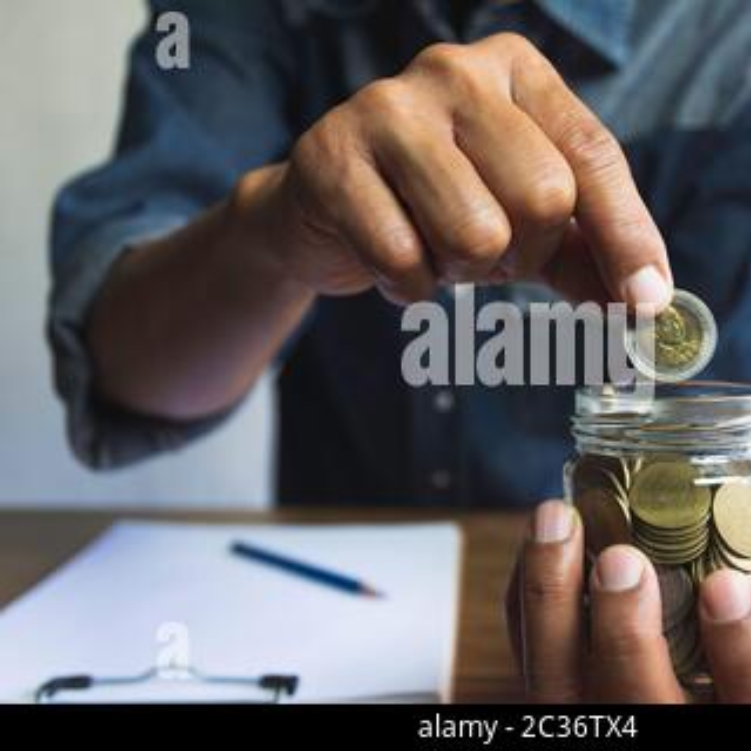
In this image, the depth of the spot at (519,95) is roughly 614 mm.
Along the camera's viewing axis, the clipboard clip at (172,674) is 655 mm out.
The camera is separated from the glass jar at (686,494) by 564 mm.
